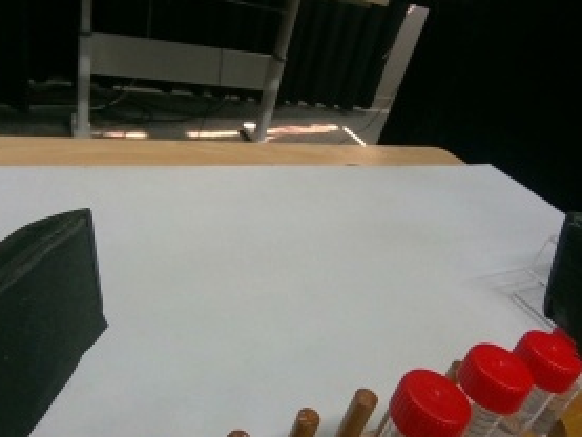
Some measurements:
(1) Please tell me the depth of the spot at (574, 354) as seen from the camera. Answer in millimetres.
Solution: 167 millimetres
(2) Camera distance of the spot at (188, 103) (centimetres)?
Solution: 223.0 centimetres
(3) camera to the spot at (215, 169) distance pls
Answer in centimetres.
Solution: 48.1 centimetres
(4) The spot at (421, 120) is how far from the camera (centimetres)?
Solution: 164.6 centimetres
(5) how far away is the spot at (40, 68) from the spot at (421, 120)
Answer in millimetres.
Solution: 1607 millimetres
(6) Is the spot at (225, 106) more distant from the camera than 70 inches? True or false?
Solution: True
